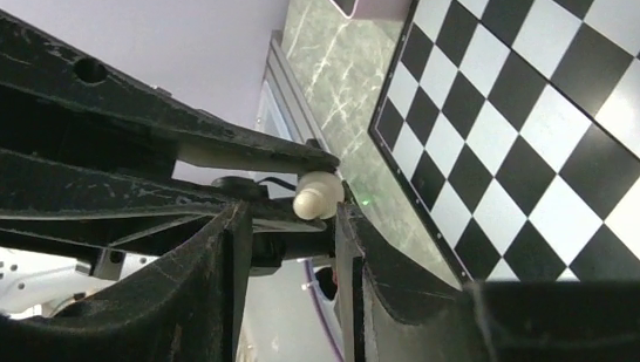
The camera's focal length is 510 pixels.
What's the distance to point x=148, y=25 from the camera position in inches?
The distance between the lens and point x=148, y=25 is 24.6 inches.
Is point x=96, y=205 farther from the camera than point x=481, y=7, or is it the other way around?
Between point x=96, y=205 and point x=481, y=7, the greater distance from the camera belongs to point x=481, y=7.
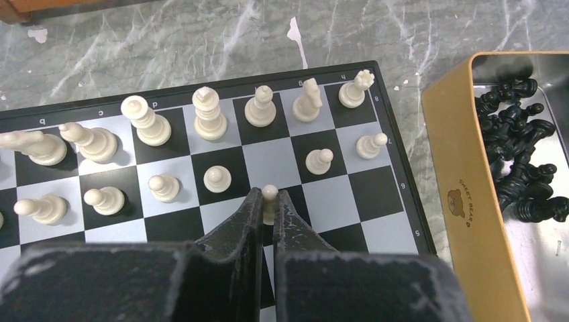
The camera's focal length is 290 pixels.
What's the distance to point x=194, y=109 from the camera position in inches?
The distance between the lens and point x=194, y=109 is 7.2 inches.
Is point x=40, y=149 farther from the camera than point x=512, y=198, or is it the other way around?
Between point x=40, y=149 and point x=512, y=198, the greater distance from the camera belongs to point x=512, y=198.
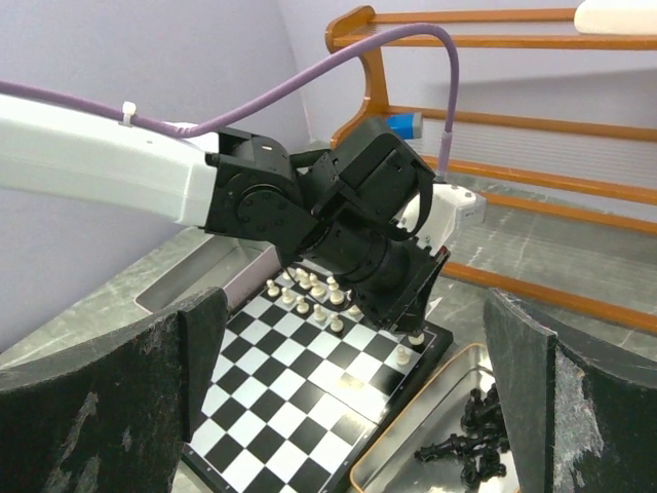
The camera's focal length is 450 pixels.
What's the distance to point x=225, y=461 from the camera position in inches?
The distance between the lens and point x=225, y=461 is 18.3 inches.
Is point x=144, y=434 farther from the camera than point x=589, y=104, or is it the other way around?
Between point x=144, y=434 and point x=589, y=104, the greater distance from the camera belongs to point x=589, y=104.
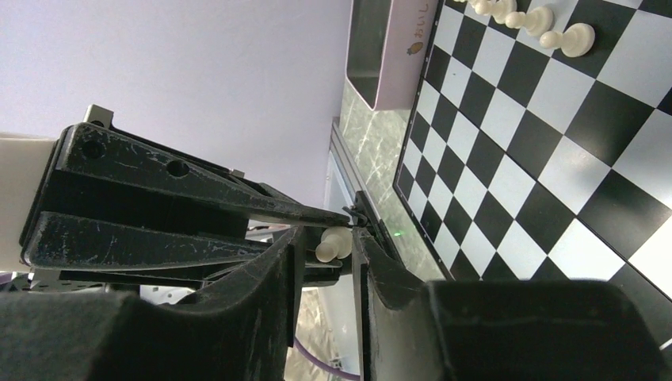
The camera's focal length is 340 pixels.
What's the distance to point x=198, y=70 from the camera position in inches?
The distance between the lens and point x=198, y=70 is 22.5 inches.
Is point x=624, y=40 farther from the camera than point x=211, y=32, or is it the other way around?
Between point x=624, y=40 and point x=211, y=32, the greater distance from the camera belongs to point x=211, y=32.
